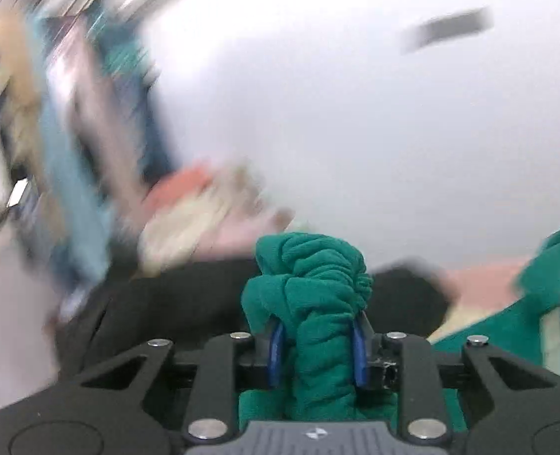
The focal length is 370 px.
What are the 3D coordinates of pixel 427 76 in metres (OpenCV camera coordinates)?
(0.582, -0.619, 1.337)

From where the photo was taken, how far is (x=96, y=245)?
136.5cm

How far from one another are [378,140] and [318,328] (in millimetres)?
1551

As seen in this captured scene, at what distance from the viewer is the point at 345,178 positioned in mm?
1725

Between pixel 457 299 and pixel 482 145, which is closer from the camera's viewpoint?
pixel 457 299

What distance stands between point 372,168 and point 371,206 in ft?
0.619

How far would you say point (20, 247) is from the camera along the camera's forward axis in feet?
4.849

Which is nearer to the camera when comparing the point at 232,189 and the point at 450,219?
the point at 450,219

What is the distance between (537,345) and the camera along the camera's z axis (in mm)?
379

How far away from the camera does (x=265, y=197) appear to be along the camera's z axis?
202.5cm

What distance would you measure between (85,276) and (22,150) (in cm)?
57.1

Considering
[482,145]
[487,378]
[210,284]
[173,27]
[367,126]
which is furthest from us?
[173,27]

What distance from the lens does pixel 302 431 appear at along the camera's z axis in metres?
0.060

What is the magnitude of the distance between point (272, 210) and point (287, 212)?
12.6 cm

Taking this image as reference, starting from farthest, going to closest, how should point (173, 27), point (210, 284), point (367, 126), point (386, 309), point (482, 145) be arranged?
point (173, 27)
point (367, 126)
point (482, 145)
point (210, 284)
point (386, 309)

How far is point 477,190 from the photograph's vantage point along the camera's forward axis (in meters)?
1.385

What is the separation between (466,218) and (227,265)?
3.822 feet

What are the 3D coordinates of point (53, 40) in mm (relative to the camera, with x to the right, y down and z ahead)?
(-1241, -983, 1533)

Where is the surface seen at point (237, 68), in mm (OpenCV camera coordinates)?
(-237, -820, 1802)

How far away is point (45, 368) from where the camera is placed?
4.761 ft

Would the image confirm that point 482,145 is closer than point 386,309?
No

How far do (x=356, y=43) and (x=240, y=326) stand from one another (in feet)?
4.291

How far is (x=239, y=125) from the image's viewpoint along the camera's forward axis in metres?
1.938
